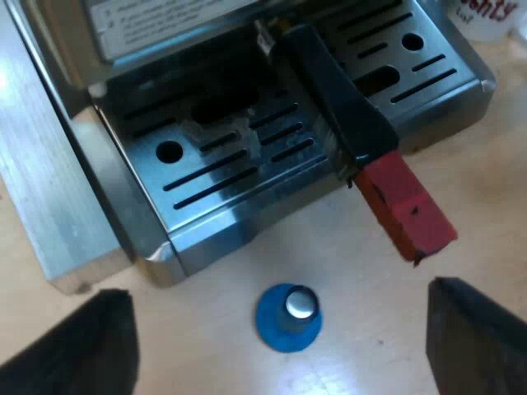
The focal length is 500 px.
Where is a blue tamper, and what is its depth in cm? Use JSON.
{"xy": [289, 317], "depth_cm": 31.6}
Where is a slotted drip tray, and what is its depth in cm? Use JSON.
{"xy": [214, 173], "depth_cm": 35.8}
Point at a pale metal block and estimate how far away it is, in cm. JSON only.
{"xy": [49, 214], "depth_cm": 34.1}
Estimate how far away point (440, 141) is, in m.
0.45
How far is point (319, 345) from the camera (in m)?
0.38
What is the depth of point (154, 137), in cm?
36.3
